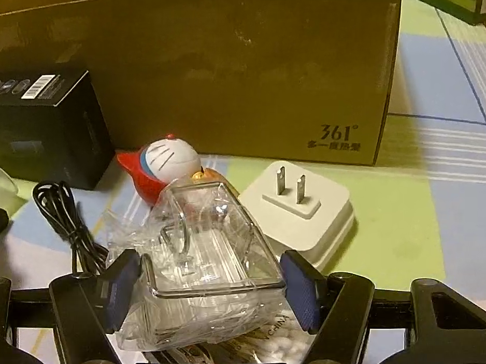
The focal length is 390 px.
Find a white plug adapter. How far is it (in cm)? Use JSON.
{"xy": [304, 212], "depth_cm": 20.1}
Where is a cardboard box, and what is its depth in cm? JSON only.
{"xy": [267, 53], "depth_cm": 21.8}
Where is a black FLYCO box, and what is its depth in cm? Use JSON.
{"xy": [40, 126], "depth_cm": 24.2}
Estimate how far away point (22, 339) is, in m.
0.19
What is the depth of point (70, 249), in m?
0.24
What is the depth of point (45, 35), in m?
0.24
